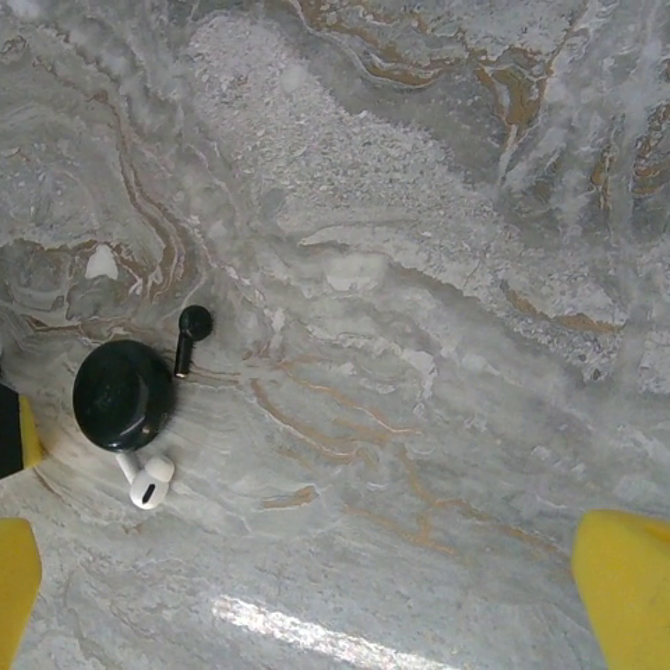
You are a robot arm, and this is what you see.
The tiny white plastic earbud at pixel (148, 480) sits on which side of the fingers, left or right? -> Left
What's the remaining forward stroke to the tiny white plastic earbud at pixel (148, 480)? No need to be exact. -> 11 cm
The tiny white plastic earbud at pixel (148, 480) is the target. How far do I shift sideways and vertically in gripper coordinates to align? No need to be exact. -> Left 7 cm / down 8 cm
